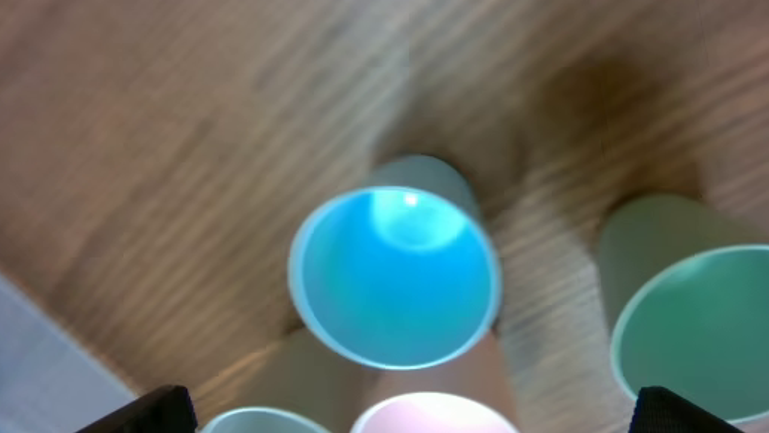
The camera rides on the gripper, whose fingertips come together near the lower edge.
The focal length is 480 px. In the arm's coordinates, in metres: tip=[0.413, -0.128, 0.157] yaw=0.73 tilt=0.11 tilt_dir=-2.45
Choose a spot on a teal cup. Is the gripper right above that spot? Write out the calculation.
Teal cup: at (731, 311)
Spot straight below the gripper: (437, 203)
Gap right in the picture ≈ 0.129 m
Gap up in the picture ≈ -0.043 m
Picture right, in the arm's axes = (cos(yaw), sin(yaw)) = (cos(0.73), sin(0.73)) = (0.745, 0.667)
Picture up, in the arm's axes = (-sin(yaw), cos(yaw)) = (-0.667, 0.745)
Move = gap right * picture right + gap up * picture up = 0.129 * (0.745, 0.667) + (-0.043) * (-0.667, 0.745) = (0.125, 0.054) m
Target = tip + move = (0.413, -0.128) + (0.125, 0.054) = (0.538, -0.074) m
Length of the move = sqrt(0.125^2 + 0.054^2) = 0.136 m
Lined up (within 0.02 m)? 0.136 >= 0.02, so no
